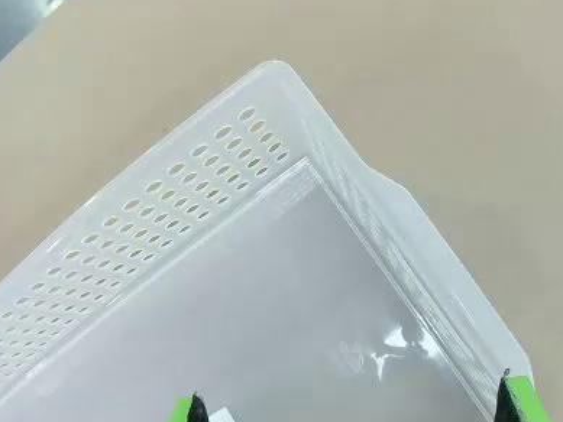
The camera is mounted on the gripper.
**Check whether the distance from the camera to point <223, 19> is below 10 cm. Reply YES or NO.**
NO.

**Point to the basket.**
<164, 218>

